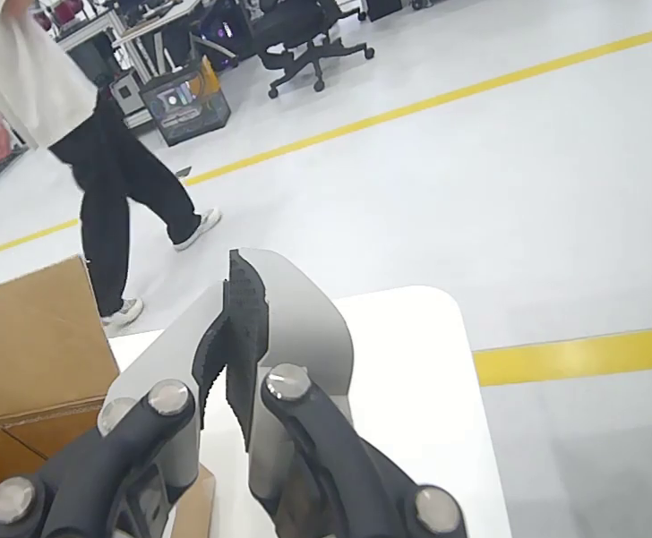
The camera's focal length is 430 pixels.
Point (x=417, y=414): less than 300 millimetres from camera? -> no
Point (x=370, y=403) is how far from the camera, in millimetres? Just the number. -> 437
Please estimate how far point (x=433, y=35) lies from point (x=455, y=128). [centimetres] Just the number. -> 115.9
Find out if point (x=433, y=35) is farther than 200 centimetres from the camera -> yes
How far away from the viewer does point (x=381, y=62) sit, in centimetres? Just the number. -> 270.7
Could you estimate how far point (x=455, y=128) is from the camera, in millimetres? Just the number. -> 1940
